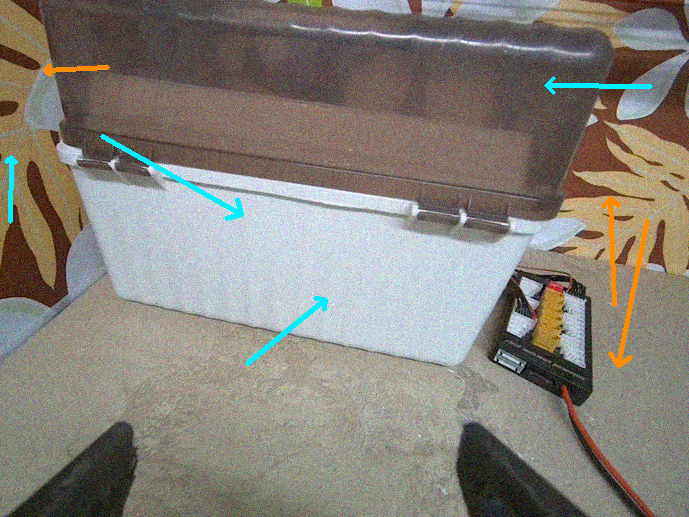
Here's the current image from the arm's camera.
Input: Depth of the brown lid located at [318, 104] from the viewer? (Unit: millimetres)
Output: 183 millimeters
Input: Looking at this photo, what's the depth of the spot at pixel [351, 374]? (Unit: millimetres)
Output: 264 millimeters
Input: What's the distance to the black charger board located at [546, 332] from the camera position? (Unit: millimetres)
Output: 310 millimeters
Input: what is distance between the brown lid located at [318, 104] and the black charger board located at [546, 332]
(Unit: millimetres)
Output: 264 millimeters
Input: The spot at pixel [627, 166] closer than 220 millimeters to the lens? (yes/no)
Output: no
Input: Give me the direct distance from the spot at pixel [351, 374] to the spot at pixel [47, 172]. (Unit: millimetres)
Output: 334 millimeters
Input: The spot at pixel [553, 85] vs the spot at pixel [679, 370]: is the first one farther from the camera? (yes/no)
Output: no
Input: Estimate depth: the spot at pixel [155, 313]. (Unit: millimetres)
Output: 273 millimeters
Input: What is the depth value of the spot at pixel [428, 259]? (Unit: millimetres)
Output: 222 millimeters
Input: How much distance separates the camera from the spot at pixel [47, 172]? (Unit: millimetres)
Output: 278 millimeters
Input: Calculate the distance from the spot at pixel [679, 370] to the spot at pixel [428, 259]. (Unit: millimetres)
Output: 280 millimeters
